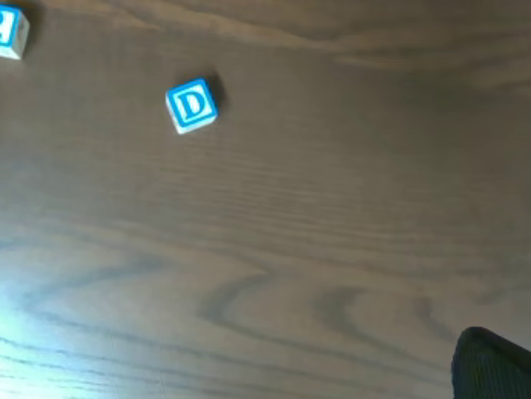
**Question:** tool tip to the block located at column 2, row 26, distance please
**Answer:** 33.1 cm

